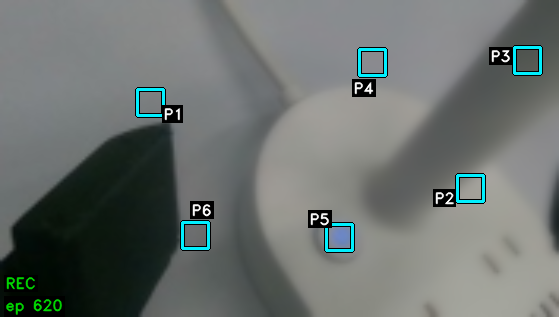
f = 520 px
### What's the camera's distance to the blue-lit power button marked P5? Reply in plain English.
About 6.5 inches.

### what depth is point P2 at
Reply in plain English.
Close to 7.4 inches.

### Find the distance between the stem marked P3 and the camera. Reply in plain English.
Around 4.1 inches.

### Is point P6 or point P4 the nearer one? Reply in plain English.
Point P6 sits closer.

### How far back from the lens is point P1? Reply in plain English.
It's 8.2 inches away.

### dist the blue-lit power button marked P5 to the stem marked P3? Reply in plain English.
Around 3.2 inches.

